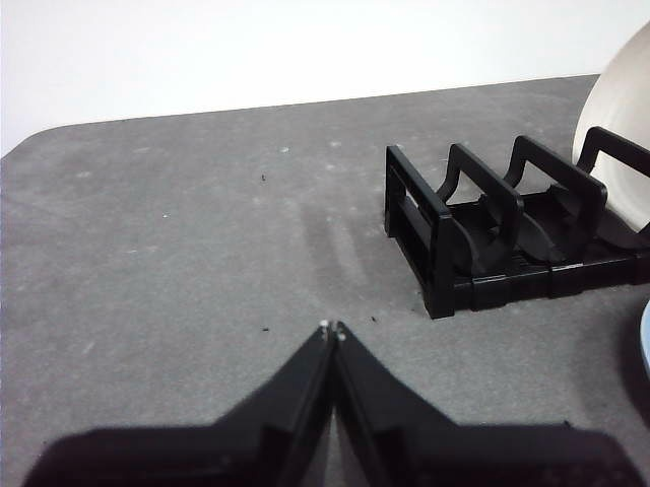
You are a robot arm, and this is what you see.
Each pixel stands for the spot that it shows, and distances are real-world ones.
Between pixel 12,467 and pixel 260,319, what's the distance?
They're about 15.3 centimetres apart.
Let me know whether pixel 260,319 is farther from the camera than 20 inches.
nope
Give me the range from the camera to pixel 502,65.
About 77.9 centimetres.
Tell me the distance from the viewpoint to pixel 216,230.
About 42.0 centimetres.
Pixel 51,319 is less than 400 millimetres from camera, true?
yep
